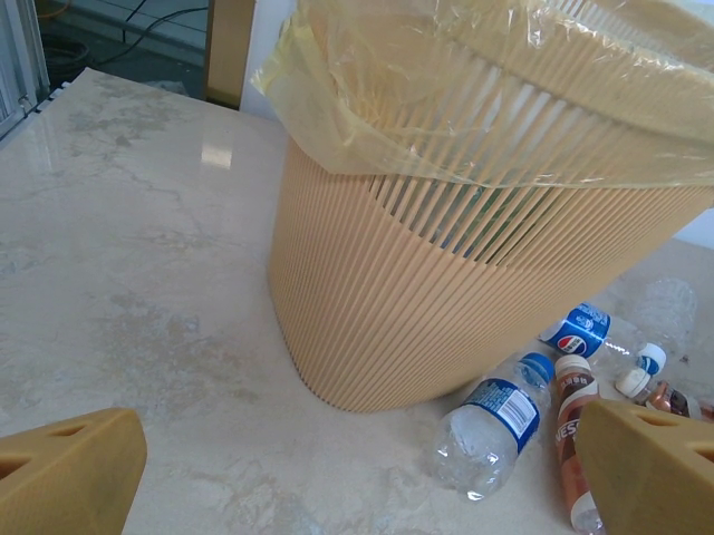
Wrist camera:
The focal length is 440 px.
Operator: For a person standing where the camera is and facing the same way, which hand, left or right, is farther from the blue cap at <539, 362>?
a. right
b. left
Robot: b
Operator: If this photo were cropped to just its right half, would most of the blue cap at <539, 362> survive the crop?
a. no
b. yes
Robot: b
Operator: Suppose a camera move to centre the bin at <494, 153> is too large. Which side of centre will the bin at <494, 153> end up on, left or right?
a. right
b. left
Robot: b
